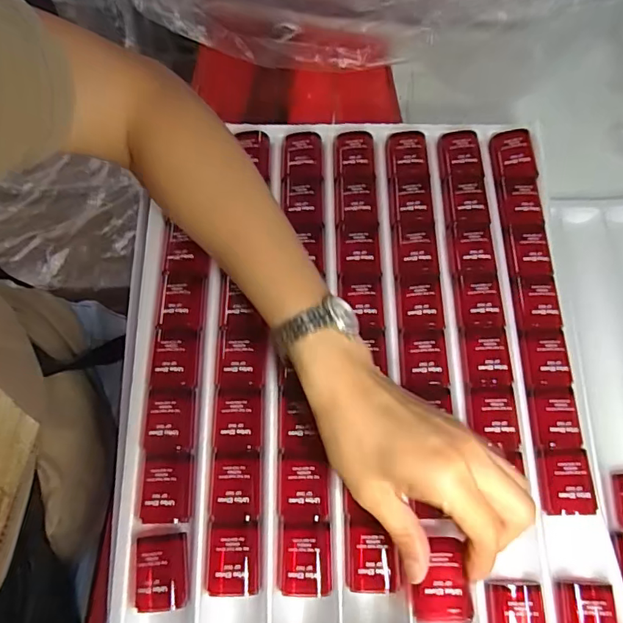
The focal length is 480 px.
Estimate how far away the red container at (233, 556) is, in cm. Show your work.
Opposite edges: (233, 525), (233, 597)
Actual span ≈ 4.2 cm
Apparent span = 597 − 525 = 72 px
Depth = focal length × actual span ÷ apparent span = 480 × 4.2 ÷ 72 = 28.0 cm
